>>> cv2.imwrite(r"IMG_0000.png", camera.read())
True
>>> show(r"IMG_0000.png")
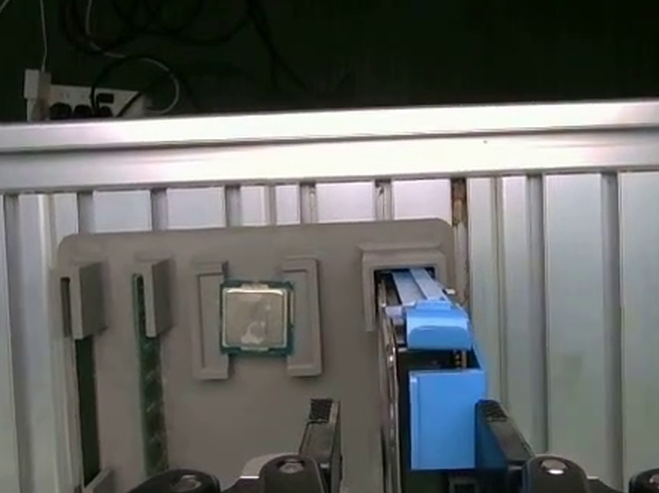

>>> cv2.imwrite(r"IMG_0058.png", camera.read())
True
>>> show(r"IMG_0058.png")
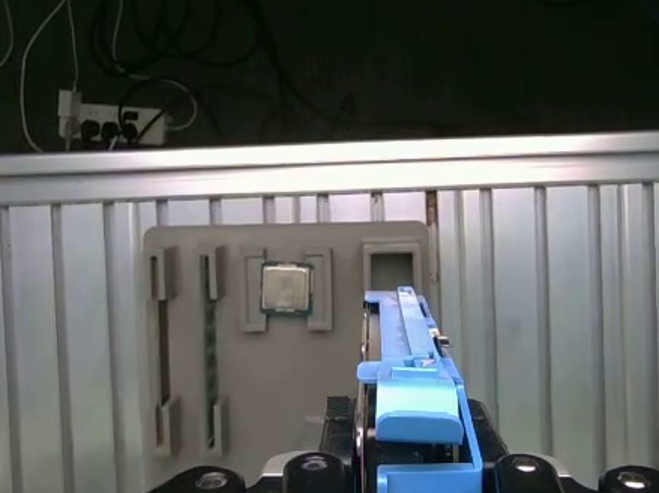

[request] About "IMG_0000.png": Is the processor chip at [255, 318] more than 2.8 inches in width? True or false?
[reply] false
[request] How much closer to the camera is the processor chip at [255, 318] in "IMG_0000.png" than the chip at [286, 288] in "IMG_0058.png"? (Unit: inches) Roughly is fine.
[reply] 5 inches
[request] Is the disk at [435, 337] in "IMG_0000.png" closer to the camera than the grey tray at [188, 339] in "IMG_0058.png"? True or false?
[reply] true
